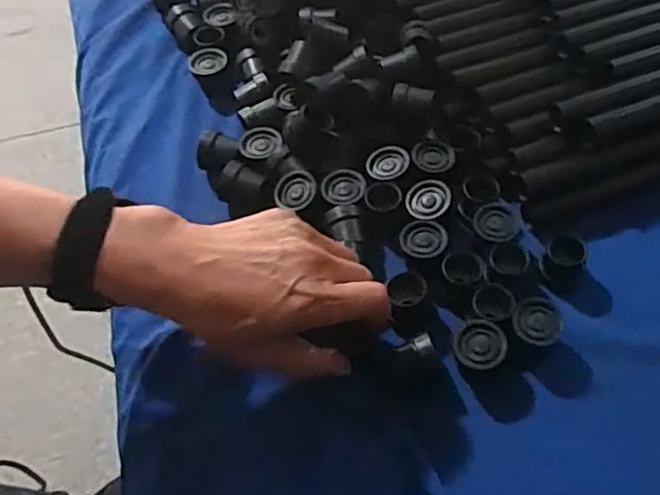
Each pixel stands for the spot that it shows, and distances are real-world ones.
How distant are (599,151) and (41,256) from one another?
0.395m

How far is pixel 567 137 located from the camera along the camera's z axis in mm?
481

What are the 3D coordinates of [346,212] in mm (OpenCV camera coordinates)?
(15, -27, 483)

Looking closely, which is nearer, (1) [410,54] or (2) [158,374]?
(2) [158,374]

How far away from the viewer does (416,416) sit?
1.369ft

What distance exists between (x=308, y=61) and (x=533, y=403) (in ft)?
1.118

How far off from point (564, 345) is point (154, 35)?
0.527 m

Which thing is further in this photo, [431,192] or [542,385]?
[431,192]

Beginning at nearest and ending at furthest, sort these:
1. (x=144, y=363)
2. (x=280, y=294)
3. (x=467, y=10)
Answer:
(x=280, y=294), (x=144, y=363), (x=467, y=10)

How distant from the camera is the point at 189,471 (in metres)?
0.426

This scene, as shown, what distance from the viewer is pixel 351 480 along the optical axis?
1.325 ft

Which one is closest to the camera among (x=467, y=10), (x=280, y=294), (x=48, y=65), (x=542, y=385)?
(x=280, y=294)

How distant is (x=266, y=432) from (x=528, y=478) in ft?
0.584

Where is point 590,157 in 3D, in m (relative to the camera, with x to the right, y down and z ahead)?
(0.210, -0.072, 0.471)

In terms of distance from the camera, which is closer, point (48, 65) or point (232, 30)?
point (232, 30)

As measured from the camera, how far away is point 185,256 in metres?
0.367

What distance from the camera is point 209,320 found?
1.200ft

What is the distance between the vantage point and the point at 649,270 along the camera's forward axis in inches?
17.66

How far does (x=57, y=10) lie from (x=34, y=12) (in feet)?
0.216

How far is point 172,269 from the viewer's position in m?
0.364

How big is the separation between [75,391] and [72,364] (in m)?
0.058

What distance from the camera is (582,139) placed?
0.469 meters

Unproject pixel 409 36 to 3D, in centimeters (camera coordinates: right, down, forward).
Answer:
(7.2, -18.9, 54.6)
